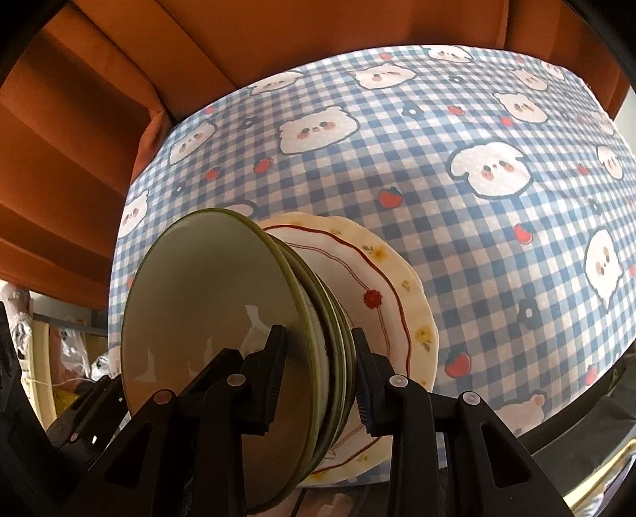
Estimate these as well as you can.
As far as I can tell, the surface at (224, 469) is 39mm from the camera.
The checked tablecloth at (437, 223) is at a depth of 200mm.
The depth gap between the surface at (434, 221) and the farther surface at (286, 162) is 61mm.
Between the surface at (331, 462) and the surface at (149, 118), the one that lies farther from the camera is the surface at (149, 118).
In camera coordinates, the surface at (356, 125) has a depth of 256mm.
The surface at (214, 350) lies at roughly 132mm from the camera.
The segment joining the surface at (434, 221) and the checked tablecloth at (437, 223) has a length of 3mm.
